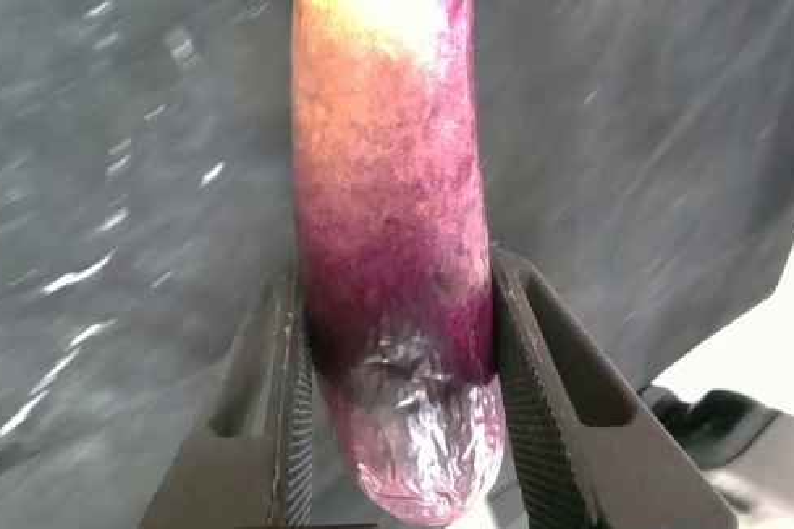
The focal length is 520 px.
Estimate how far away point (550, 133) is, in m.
0.26
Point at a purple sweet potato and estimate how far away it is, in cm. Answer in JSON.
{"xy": [393, 243], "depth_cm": 8.6}
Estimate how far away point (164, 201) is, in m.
0.17
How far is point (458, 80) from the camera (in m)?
0.08
